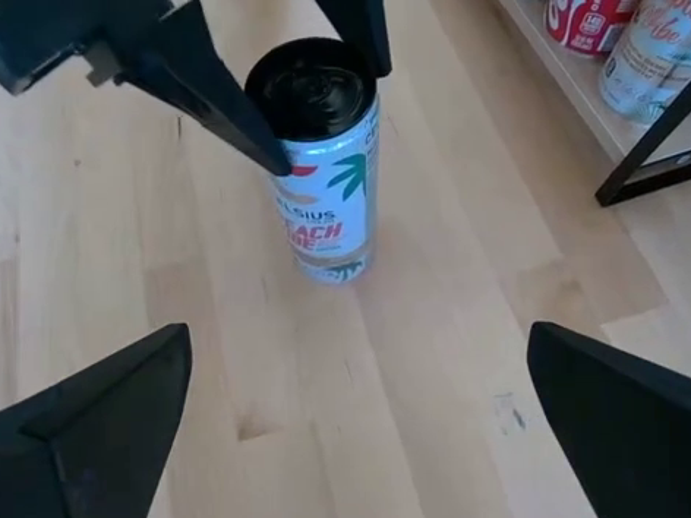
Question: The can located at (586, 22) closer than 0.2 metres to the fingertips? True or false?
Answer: False

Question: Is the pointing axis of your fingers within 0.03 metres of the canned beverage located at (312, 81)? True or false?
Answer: False

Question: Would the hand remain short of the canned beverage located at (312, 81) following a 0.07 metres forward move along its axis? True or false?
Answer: True

